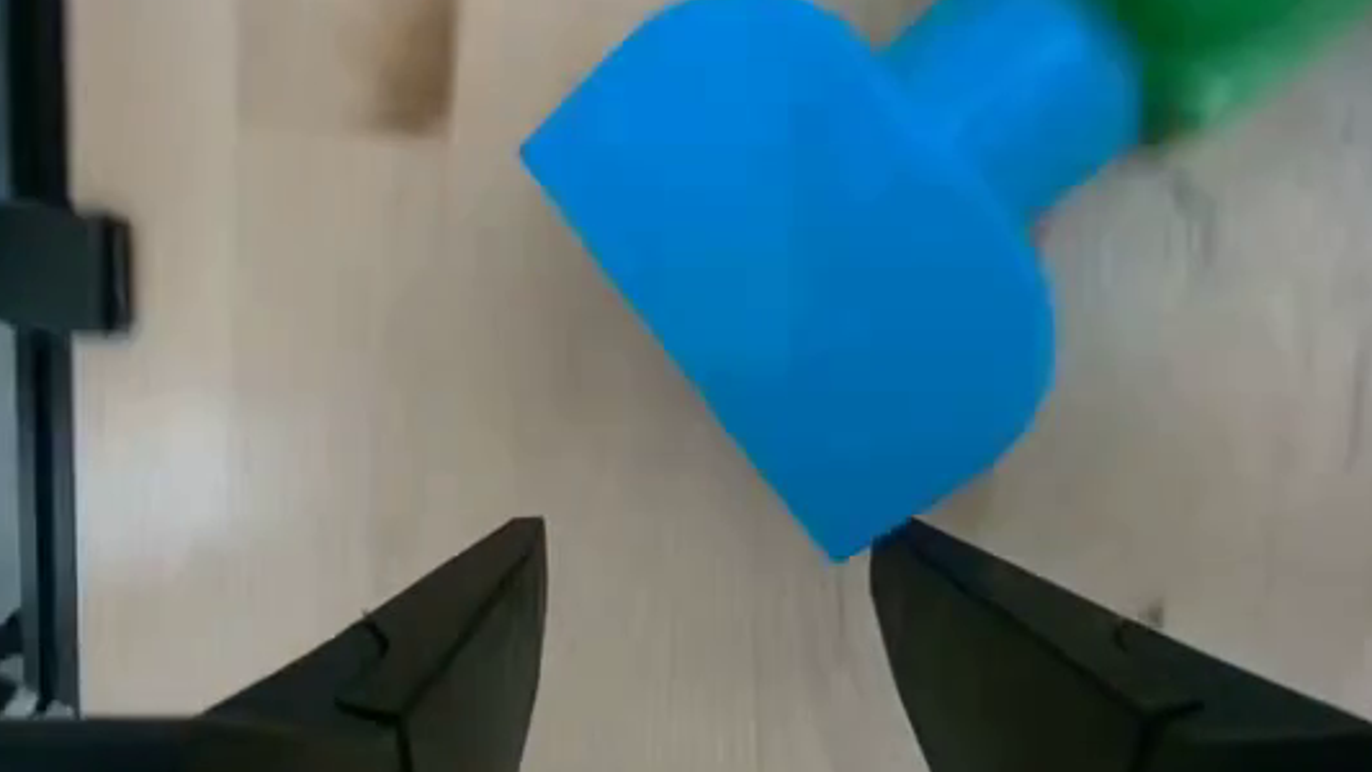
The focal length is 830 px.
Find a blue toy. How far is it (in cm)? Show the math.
Pixel: (796, 178)
Edge pixels: (673, 355), (1106, 23)
Apparent size = √((1106 − 673)² + (355 − 23)²) = 546 px
True size ≈ 5.7 cm
Depth = focal length × true size ÷ apparent size = 830 × 5.7 ÷ 546 = 8.7 cm
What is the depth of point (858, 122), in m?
0.086
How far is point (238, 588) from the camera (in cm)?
17.3
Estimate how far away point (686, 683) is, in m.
0.139
